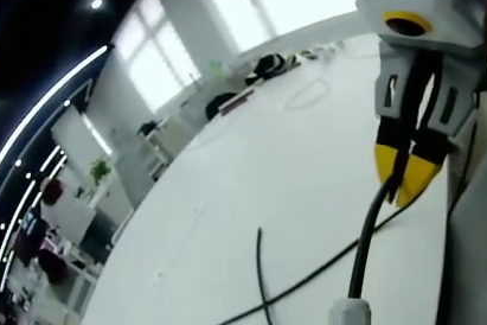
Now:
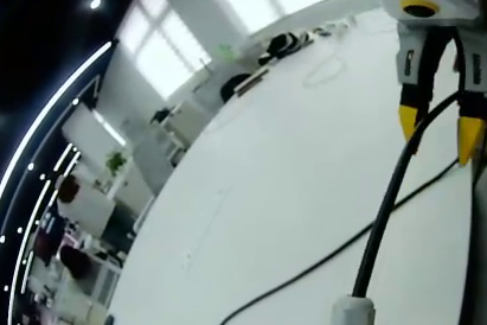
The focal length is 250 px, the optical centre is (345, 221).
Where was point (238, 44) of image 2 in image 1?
[228, 62]
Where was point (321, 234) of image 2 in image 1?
[293, 259]
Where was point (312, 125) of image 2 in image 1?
[291, 148]
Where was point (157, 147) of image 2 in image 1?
[140, 161]
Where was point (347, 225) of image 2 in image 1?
[323, 250]
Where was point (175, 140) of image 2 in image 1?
[159, 155]
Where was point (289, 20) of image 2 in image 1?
[279, 41]
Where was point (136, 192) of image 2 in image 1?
[117, 204]
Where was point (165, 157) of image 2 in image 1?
[147, 171]
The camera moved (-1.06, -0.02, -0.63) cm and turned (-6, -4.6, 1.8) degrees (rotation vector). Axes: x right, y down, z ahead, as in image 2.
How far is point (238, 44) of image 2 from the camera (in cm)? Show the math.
In image 1: (228, 62)
Lens distortion: too large to triangulate
Estimated depth ≈ 210.0 cm
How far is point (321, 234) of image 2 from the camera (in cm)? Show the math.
In image 1: (293, 259)
Lens distortion: small
With the camera's turn undone = (293, 259) rotated by (6, 4.6, -1.8) degrees = (315, 233)
Shift in x = 315 − 321 = -6 px, too small to triangulate
Estimated depth ≈ 40.6 cm
